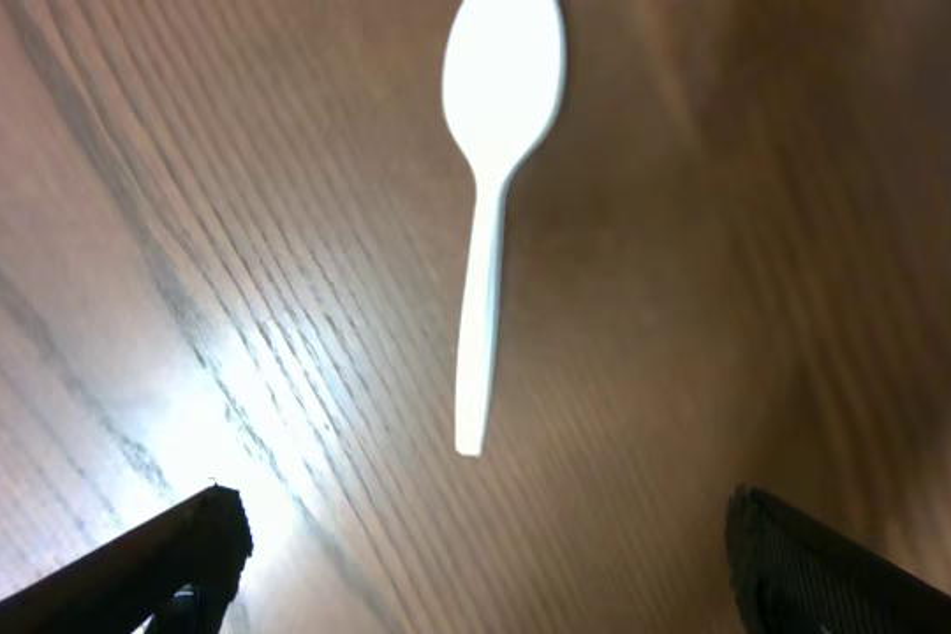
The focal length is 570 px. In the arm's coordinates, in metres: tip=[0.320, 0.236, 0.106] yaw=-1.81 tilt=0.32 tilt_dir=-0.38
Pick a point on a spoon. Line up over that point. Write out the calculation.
Spoon: at (504, 55)
Going straight down, the gripper lands at: (461, 363)
Gap right in the image ≈ 0.014 m
Gap up in the image ≈ 0.107 m
Image right, in the arm's axes = (cos(yaw), sin(yaw)) = (cos(-1.81), sin(-1.81)) = (-0.237, -0.972)
Image up, in the arm's axes = (-sin(yaw), cos(yaw)) = (0.972, -0.237)
Move = gap right × image right + gap up × image up = 0.014 × (-0.237, -0.972) + 0.107 × (0.972, -0.237) = (0.101, -0.039) m
New position = tip + move = (0.320, 0.236) + (0.101, -0.039) = (0.421, 0.197) m
Length of the move = √(0.101² + (-0.039)²) = 0.108 m
Lined up before moving (within 0.02 m)? 0.108 ≥ 0.02, so no
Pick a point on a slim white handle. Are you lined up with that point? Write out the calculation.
Slim white handle: at (485, 249)
Going straight down, the gripper lands at: (461, 363)
Gap right in the image ≈ 0.008 m
Gap up in the image ≈ 0.042 m
Image right, in the arm's axes = (cos(yaw), sin(yaw)) = (cos(-1.81), sin(-1.81)) = (-0.237, -0.972)
Image up, in the arm's axes = (-sin(yaw), cos(yaw)) = (0.972, -0.237)
Move = gap right × image right + gap up × image up = 0.008 × (-0.237, -0.972) + 0.042 × (0.972, -0.237) = (0.039, -0.018) m
New position = tip + move = (0.320, 0.236) + (0.039, -0.018) = (0.359, 0.218) m
Length of the move = √(0.039² + (-0.018)²) = 0.043 m
Lined up (within 0.02 m)? 0.043 ≥ 0.02, so no
